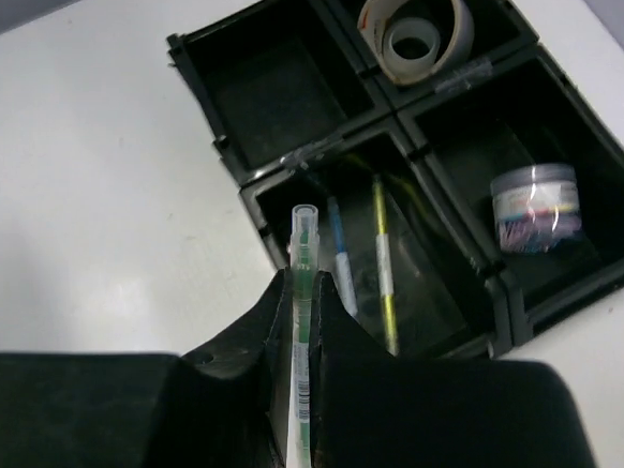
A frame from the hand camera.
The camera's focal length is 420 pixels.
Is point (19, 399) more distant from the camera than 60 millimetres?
no

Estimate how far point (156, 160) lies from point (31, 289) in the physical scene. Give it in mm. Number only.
152

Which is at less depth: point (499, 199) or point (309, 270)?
point (309, 270)

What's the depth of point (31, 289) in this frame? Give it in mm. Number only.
360

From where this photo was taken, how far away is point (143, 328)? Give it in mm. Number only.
344

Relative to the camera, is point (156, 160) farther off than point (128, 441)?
yes

